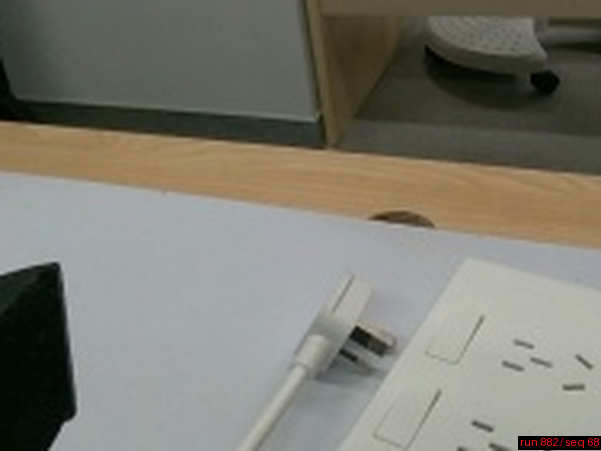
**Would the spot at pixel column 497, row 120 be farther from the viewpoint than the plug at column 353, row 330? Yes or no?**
Yes.

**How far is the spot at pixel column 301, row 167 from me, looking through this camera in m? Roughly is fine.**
0.49 meters.

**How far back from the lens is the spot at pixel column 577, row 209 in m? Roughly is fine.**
0.41 meters.

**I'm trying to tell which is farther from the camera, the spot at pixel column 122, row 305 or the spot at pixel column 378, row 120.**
The spot at pixel column 378, row 120.

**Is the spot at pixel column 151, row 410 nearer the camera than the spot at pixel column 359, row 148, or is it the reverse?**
The spot at pixel column 151, row 410.

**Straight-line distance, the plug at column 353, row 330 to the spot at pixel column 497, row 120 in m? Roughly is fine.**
1.50 meters.

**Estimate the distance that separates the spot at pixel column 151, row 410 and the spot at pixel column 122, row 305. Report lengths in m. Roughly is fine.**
0.08 meters.

